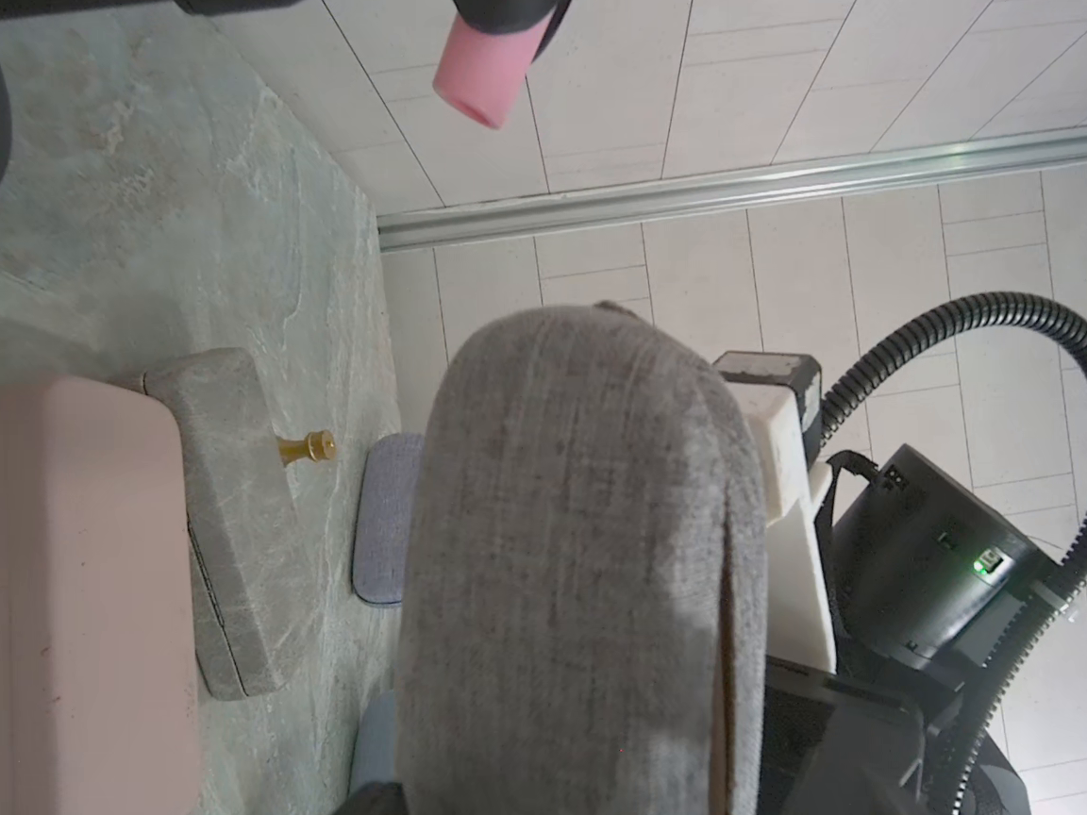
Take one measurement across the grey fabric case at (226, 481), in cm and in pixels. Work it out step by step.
True size ≈ 15.2 cm
Opposite edges: (200, 353), (271, 691)
Apparent size = √((271 - 200)² + (691 - 353)²) = 345 px
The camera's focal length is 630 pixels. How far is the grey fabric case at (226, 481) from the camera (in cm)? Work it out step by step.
Distance = focal length · true size / apparent size = 630 · 15.2 / 345 = 27.8 cm
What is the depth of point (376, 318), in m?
0.605
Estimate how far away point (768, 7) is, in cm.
45.7
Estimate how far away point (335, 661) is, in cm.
43.6
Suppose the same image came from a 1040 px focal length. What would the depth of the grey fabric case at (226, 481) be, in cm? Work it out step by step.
Distance = focal length · true size / apparent size = 1040 · 15.2 / 345 = 45.8 cm
